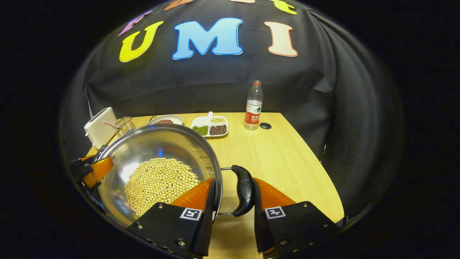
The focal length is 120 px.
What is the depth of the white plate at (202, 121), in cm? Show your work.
Actual span ≈ 16.7 cm
Edges: (191, 125), (227, 123)
Span in the image = √((227 − 191)² + (125 − 123)²) = 36 px
Depth = focal length × actual span / span in the image = 120 × 16.7 / 36 = 55.7 cm
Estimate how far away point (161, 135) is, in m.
0.215
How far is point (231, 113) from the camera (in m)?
0.629
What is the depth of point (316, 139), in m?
0.634
